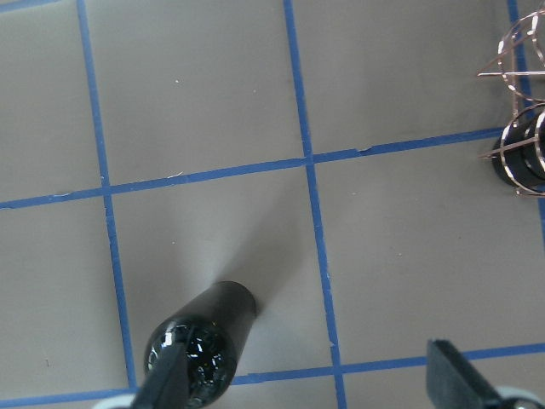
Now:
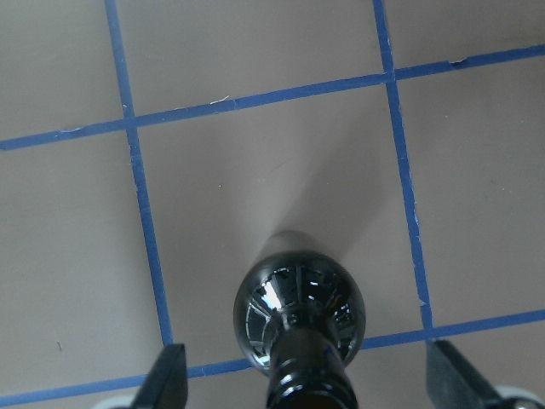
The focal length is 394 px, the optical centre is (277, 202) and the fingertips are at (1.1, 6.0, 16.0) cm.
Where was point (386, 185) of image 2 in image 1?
[303, 247]
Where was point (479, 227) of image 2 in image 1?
[380, 284]
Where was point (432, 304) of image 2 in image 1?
[340, 345]
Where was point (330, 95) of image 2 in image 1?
[261, 174]
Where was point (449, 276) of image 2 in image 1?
[354, 323]
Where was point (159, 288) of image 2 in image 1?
[124, 321]
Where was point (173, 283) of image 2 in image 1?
[135, 318]
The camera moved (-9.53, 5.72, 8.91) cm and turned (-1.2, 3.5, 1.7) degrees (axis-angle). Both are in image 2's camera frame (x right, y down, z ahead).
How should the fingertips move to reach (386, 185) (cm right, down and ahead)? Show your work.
Same point in image 1: (303, 247)
Lens distortion: small
With the camera's turn undone = (303, 247) rotated by (1.2, -3.5, -1.7) degrees = (280, 238)
Shift in x = 280 − 386 = -106 px
Pixels from centre = 280 − 277 = 3 px
Depth = (focal length × move right − pixels from centre × move ahead) / shift = (394 × (-9.53) − 3 × 8.91) / (-106) = (-3754.82 − 26.73) / (-106) = -3781.55 / (-106) = 35.7 cm
Right of the camera = (x − centre x) × depth / focal length = (386 − 277) × 35.7 / 394 = 9.9 cm
Down from the camera = (y − centre y) × depth / focal length = (185 − 202) × 35.7 / 394 = -1.5 cm
Offset = (right, down, depth) − fingertips = (9.9, -1.5, 35.7) − (1.1, 6.0, 16.0) = (8.8, -7.5, 19.7) cm
Between the fingers? no
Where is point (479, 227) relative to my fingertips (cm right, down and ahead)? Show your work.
Same point in image 1: (380, 284)
Lens distortion: small
With the camera's turn undone = (380, 284) rotated by (1.2, -3.5, -1.7) degrees = (357, 272)
Shift in x = 357 − 479 = -122 px
Pixels from centre = 357 − 277 = 80 px
Depth = (focal length × move right − pixels from centre × move ahead) / shift = (394 × (-9.53) − 80 × 8.91) / (-122) = (-3754.82 − 712.8) / (-122) = -4467.62 / (-122) = 36.6 cm
Right of the camera = (x − centre x) × depth / focal length = (479 − 277) × 36.6 / 394 = 18.8 cm
Down from the camera = (y − centre y) × depth / focal length = (227 − 202) × 36.6 / 394 = 2.3 cm
Offset = (right, down, depth) − fingertips = (18.8, 2.3, 36.6) − (1.1, 6.0, 16.0) = (17.7, -3.7, 20.6) cm
Between the fingers? no
